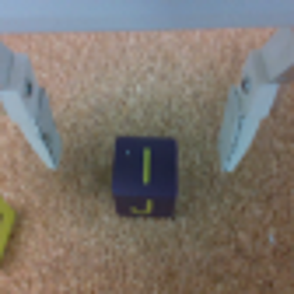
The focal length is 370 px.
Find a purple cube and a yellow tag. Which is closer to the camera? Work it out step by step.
Purple cube: at (145, 169), depth: about 19.1 cm
Yellow tag: at (8, 215), depth: about 21.2 cm
Depths: 19.1 < 21.2
Answer: purple cube
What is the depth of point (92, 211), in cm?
22.1
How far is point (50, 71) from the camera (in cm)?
26.9
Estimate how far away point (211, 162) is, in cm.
23.8
